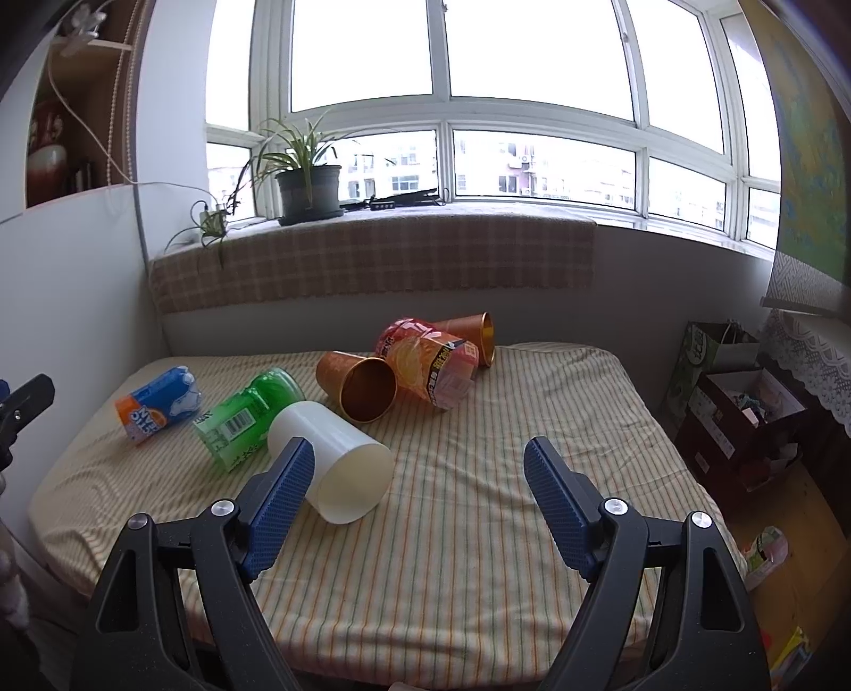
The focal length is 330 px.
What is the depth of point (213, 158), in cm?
77.9
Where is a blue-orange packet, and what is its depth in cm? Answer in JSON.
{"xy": [169, 399], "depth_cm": 31.6}
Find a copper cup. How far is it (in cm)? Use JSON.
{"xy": [361, 385], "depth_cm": 36.8}
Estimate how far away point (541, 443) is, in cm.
10.2
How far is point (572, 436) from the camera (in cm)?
29.7
